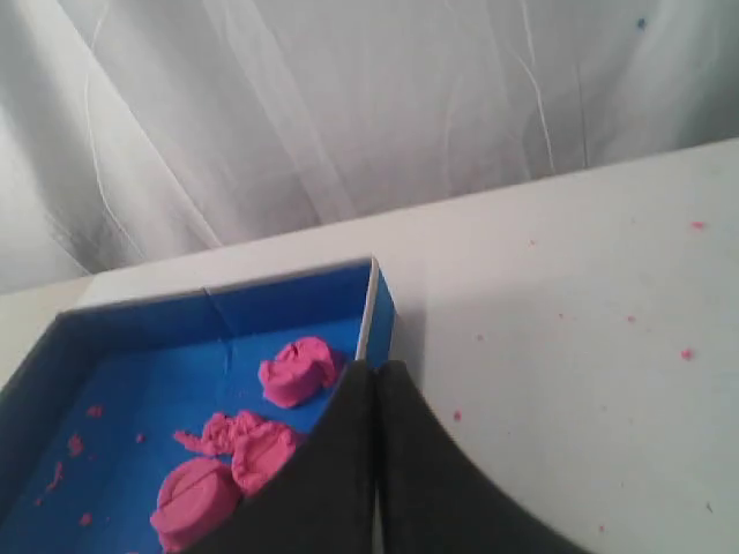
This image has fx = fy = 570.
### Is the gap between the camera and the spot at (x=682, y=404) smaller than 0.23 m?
No.

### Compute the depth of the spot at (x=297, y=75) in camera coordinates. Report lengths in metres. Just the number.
0.792

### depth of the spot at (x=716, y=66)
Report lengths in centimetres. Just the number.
72.3

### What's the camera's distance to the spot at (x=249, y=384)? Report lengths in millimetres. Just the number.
616

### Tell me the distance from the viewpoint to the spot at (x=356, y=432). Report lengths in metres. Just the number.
0.087

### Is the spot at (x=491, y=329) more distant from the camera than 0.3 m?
Yes.

